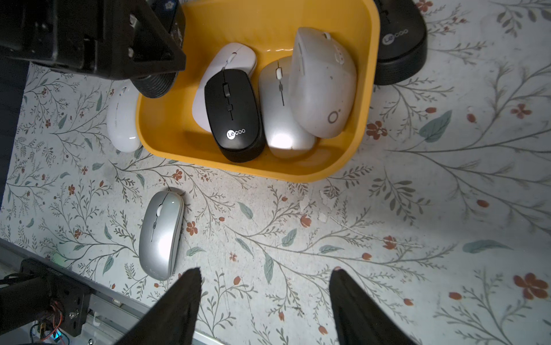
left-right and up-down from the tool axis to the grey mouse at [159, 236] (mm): 144 to the left / 101 down
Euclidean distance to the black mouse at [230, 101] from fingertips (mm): 174
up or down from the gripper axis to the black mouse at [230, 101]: up
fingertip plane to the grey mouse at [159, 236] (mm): 128
